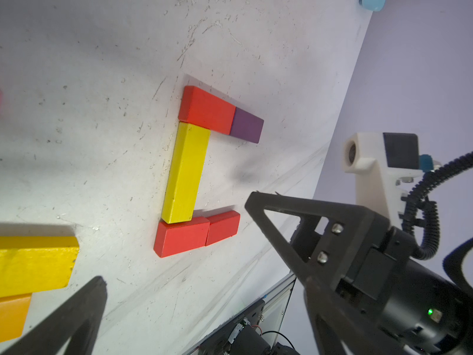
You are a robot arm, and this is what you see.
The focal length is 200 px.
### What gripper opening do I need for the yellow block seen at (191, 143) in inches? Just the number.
1.2

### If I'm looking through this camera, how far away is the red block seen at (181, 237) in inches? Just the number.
8.1

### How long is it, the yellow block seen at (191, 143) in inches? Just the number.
3.5

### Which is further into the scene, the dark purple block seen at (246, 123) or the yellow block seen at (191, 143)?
dark purple block

